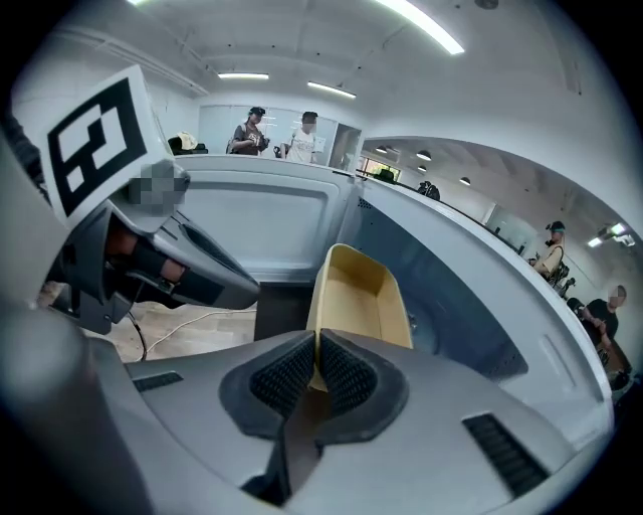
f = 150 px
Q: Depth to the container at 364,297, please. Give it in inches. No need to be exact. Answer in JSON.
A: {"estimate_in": 8}
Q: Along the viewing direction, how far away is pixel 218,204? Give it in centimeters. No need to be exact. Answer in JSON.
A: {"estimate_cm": 21}
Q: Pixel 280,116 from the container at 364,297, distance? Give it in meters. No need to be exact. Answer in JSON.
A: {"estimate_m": 5.37}
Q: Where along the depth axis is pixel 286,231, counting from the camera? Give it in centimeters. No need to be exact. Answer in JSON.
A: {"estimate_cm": 27}
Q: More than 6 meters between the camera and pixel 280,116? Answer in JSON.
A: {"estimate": false}
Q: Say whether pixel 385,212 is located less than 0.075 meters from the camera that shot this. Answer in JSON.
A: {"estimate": false}
